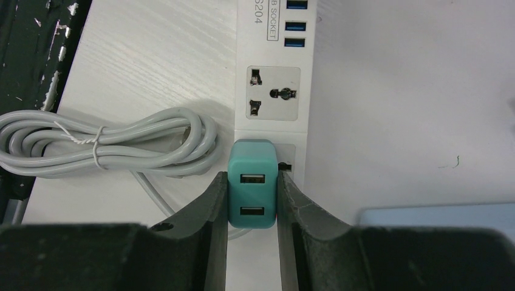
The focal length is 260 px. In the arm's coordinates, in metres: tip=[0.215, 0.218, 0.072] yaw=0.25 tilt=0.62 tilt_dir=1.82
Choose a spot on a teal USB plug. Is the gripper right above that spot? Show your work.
Teal USB plug: at (252, 171)
Going straight down, the gripper lands at: (253, 175)
Gap right in the image ≈ 0.000 m
Gap up in the image ≈ 0.010 m
Image right, in the arm's axes = (cos(yaw), sin(yaw)) = (cos(0.25), sin(0.25)) = (0.969, 0.247)
Image up, in the arm's axes = (-sin(yaw), cos(yaw)) = (-0.247, 0.969)
Move = gap right × image right + gap up × image up = 0.000 × (0.969, 0.247) + 0.010 × (-0.247, 0.969) = (-0.002, 0.010) m
New position = tip + move = (0.215, 0.218) + (-0.002, 0.010) = (0.213, 0.228) m
Length of the move = √((-0.002)² + 0.010²) = 0.010 m
Lined up (within 0.02 m)? 0.010 < 0.02, so yes
